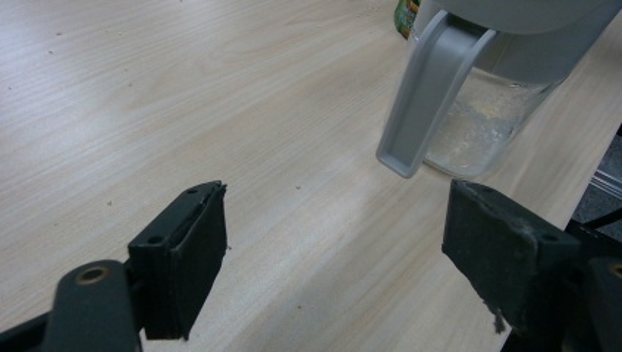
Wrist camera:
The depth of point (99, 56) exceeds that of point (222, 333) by 11.7cm.
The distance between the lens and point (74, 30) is 27.3cm.
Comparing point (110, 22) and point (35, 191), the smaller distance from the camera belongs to point (35, 191).
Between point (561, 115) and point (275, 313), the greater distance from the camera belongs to point (561, 115).
